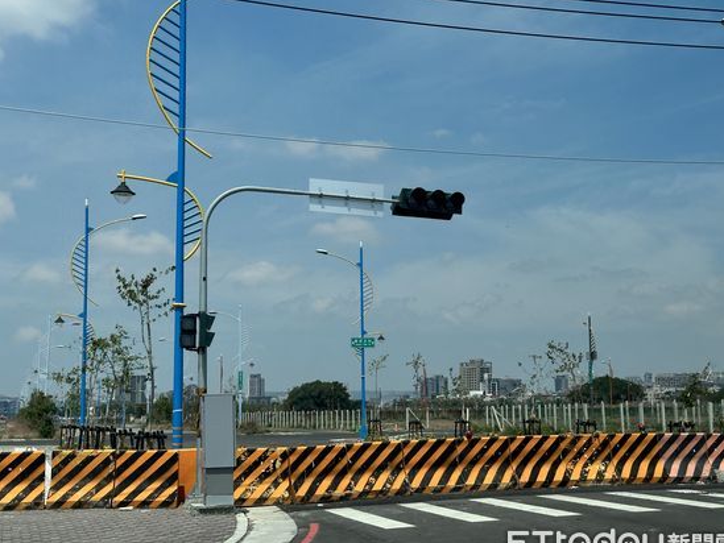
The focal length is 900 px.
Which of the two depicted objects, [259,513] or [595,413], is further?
[595,413]

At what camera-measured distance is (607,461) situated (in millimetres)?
19992

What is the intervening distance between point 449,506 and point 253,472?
387cm

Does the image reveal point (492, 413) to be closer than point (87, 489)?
No

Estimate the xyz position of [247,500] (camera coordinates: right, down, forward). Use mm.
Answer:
(-2201, 4390, 17204)

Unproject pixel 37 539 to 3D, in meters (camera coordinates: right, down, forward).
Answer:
(-4.65, 3.85, 12.83)

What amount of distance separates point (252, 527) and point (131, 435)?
1261cm

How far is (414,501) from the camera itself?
17490 millimetres

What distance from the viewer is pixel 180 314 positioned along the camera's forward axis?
18723mm

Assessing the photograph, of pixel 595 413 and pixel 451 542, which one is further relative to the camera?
pixel 595 413

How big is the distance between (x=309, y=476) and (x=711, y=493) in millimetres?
7838

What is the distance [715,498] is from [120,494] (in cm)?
1099

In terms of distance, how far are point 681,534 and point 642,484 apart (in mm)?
8221

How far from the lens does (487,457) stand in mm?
19149

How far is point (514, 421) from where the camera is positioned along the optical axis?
47549 millimetres

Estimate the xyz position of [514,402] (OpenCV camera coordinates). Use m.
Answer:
(10.17, 8.73, 59.85)

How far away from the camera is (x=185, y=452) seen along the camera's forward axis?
1727 cm

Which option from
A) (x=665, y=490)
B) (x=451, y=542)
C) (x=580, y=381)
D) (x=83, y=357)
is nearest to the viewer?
(x=451, y=542)

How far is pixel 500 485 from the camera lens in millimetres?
19042

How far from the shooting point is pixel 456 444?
19.0 m

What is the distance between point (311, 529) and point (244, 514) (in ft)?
7.77

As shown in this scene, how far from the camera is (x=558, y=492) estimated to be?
732 inches

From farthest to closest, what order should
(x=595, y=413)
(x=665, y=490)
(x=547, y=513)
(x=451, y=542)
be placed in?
(x=595, y=413), (x=665, y=490), (x=547, y=513), (x=451, y=542)
